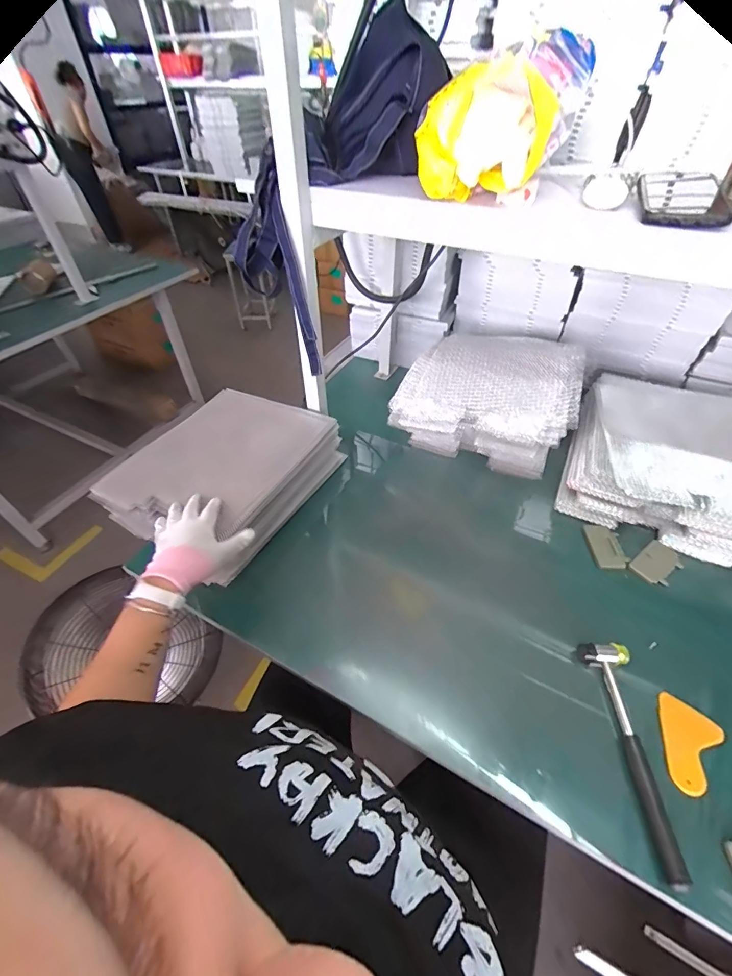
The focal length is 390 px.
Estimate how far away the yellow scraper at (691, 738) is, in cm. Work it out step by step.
Opposite edges: (675, 696), (691, 798)
Real span ≈ 12.8 cm
Apparent span = √((691 - 675)² + (798 - 696)²) = 103 px
Distance = focal length × real span / apparent span = 390 × 12.8 / 103 = 48.5 cm
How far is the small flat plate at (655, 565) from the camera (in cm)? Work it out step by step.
Opposite edges: (633, 558), (666, 584)
Real span ≈ 7.1 cm
Apparent span = √((666 - 633)² + (584 - 558)²) = 42 px
Distance = focal length × real span / apparent span = 390 × 7.1 / 42 = 65.9 cm
